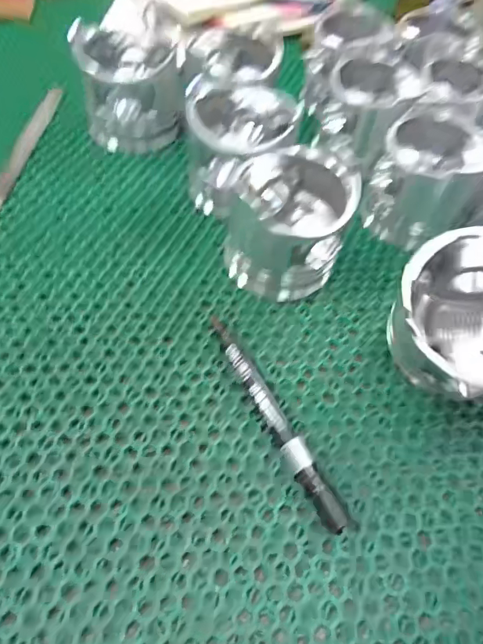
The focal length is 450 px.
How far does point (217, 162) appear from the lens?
1.218ft

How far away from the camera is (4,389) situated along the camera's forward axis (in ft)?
0.995

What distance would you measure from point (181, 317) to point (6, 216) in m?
0.183

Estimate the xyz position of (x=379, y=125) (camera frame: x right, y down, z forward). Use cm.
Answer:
(12.7, -18.1, 41.3)

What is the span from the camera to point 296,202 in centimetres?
37.5

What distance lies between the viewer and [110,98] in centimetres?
39.9

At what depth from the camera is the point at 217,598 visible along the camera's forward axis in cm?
25.0

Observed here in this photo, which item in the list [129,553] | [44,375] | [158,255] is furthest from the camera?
[158,255]

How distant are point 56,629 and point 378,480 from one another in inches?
8.01

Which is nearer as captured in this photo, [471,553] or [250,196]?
[471,553]

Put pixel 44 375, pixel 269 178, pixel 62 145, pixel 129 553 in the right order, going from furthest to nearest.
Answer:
pixel 62 145 → pixel 269 178 → pixel 44 375 → pixel 129 553

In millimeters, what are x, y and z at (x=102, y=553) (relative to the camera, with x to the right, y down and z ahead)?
(-80, 133, 257)

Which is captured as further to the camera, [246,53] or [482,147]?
[246,53]

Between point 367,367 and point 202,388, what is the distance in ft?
0.407

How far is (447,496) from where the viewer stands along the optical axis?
0.289 meters

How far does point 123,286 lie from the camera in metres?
0.357

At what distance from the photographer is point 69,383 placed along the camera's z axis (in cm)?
31.1

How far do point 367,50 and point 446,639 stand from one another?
46.1cm

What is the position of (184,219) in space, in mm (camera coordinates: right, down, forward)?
(-51, -93, 405)

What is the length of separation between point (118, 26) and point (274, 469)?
0.555 metres

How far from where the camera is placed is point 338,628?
24.7cm

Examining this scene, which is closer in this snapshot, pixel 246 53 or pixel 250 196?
pixel 250 196

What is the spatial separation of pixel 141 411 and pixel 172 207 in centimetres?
19.8
